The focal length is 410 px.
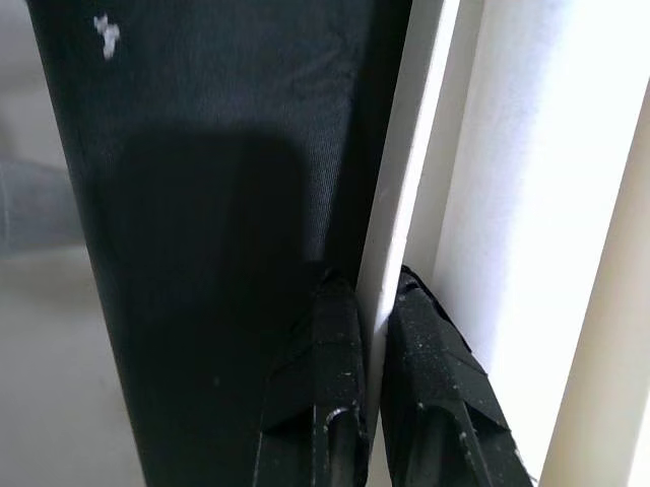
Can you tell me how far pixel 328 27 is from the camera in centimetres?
9.4

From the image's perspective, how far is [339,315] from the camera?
7.4 centimetres

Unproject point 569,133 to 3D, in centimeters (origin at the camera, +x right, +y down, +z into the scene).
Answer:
(5.0, -2.2, 8.5)

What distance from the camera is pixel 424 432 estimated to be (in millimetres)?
61

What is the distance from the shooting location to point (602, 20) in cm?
8.1

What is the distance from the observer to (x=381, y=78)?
0.10 m

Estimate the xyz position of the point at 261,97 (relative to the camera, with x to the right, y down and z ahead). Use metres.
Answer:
(-0.015, -0.033, 0.095)

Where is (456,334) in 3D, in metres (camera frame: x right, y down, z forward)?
(0.022, 0.016, 0.071)

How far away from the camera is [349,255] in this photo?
0.10 m

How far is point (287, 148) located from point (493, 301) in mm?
57

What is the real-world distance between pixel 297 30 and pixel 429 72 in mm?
35

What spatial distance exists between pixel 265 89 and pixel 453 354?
0.07 meters

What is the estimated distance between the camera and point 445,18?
74mm

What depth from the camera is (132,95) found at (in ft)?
0.31

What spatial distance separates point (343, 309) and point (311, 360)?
0.53 inches

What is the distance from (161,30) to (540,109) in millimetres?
84

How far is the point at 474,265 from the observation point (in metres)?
0.09

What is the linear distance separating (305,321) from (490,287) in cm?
4.3
